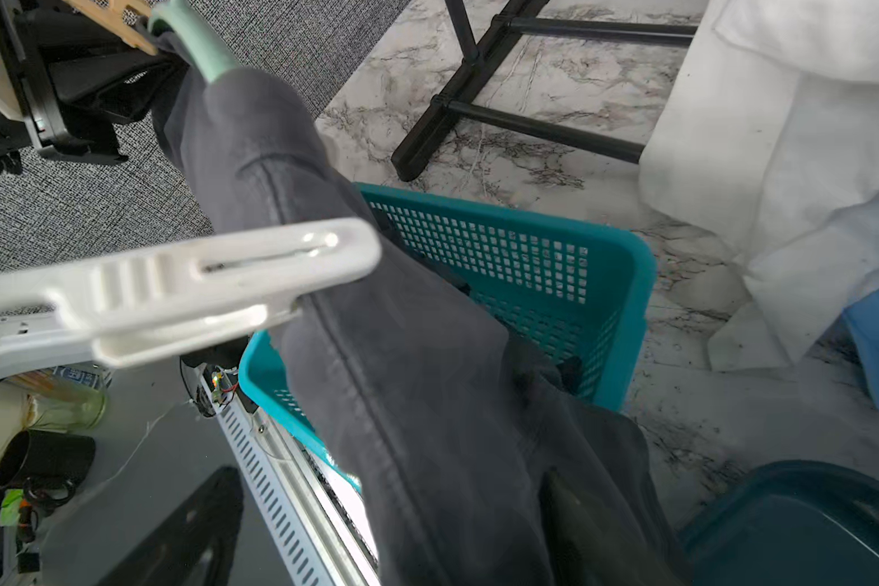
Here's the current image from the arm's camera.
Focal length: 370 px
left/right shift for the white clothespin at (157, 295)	0.042 m left
